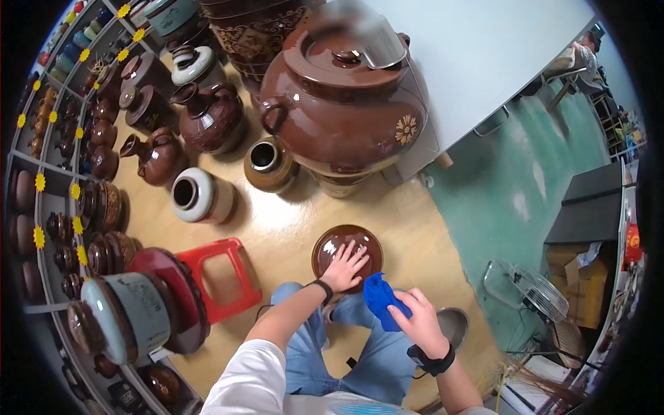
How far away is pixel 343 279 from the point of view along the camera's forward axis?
0.523 metres

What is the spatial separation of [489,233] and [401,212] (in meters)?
0.526

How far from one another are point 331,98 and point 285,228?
71.3 centimetres

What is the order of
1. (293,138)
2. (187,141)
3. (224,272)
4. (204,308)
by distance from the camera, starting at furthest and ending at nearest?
1. (224,272)
2. (187,141)
3. (204,308)
4. (293,138)

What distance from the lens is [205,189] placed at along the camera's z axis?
71.7 centimetres

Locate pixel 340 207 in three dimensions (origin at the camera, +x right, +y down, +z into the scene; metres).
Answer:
(0.051, 0.034, 0.968)

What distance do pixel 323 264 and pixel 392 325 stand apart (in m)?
0.394

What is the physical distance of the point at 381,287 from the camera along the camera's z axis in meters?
0.352

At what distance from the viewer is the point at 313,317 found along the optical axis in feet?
1.907

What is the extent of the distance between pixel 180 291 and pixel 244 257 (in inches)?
18.31

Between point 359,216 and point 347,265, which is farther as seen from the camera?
point 359,216

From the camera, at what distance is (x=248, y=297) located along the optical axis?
830mm

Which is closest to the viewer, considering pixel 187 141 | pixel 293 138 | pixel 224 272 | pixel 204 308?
pixel 293 138

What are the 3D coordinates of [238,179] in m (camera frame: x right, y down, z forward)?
(-0.450, -0.106, 0.986)

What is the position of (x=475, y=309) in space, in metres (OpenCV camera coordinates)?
(0.797, 0.597, 0.842)

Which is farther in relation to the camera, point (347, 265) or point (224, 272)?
point (224, 272)

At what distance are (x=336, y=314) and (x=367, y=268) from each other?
340 mm

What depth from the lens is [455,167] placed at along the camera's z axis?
2.934 feet

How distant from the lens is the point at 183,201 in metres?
0.662

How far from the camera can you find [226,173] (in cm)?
99.2

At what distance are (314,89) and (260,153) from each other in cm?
38.8

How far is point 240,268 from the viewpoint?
83.5 centimetres

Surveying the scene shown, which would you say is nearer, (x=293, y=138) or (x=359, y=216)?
(x=293, y=138)
